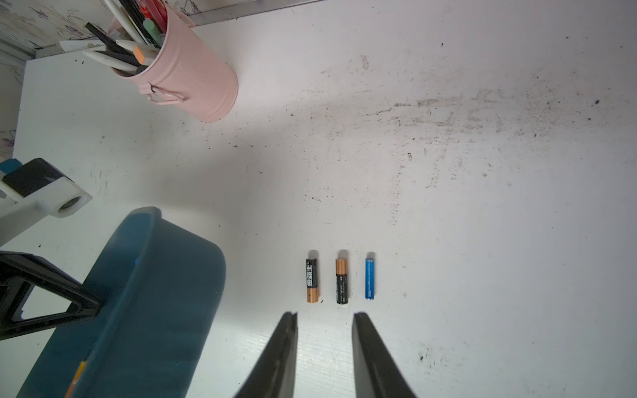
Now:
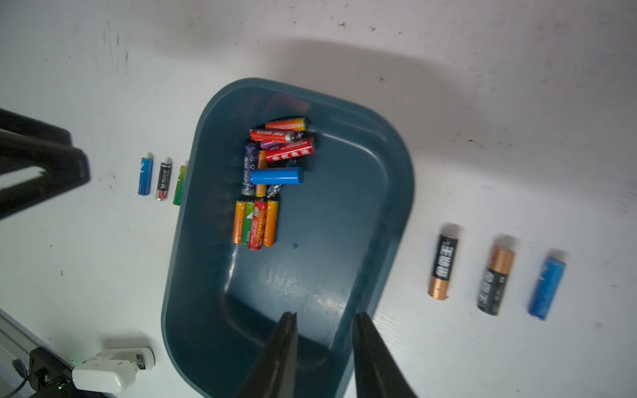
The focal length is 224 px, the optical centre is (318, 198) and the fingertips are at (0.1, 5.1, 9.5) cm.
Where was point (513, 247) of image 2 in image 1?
[347, 256]
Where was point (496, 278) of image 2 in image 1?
[338, 278]
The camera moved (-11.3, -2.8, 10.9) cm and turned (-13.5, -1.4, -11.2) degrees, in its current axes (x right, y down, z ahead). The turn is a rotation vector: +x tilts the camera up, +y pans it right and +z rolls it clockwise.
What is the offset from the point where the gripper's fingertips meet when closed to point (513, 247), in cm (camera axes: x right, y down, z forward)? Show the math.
Same point in image 1: (347, 256)
Lens distortion: small
Corrected for the turn = (347, 256) rotated by (13.5, 1.4, 11.2) degrees = (345, 207)
Disparity in x = 345 - 513 = -168 px
Pixels from centre = 345 - 318 = 27 px
Depth = (focal length × move right - pixels from centre × move ahead) / disparity = (224 × (-11.3) - 27 × 10.9) / (-168) = (-2531.2 - 294.3) / (-168) = -2825.5 / (-168) = 16.8 cm
Right of the camera ≈ 14.7 cm
Down from the camera ≈ 3.5 cm
Offset = (right, down, depth) - fingertips = (14.7, 3.5, 16.8) - (0.1, 5.1, 9.5) = (14.6, -1.6, 7.3) cm
Between the fingers? no
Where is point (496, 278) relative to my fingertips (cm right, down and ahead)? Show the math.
Same point in image 1: (338, 278)
Lens distortion: small
Corrected for the turn = (338, 278) rotated by (13.5, 1.4, 11.2) degrees = (332, 225)
Disparity in x = 332 - 496 = -164 px
Pixels from centre = 332 - 318 = 14 px
Depth = (focal length × move right - pixels from centre × move ahead) / disparity = (224 × (-11.3) - 14 × 10.9) / (-164) = (-2531.2 - 152.6) / (-164) = -2683.8 / (-164) = 16.4 cm
Right of the camera ≈ 13.1 cm
Down from the camera ≈ 5.5 cm
Offset = (right, down, depth) - fingertips = (13.1, 5.5, 16.4) - (0.1, 5.1, 9.5) = (13.0, 0.4, 6.9) cm
Between the fingers? no
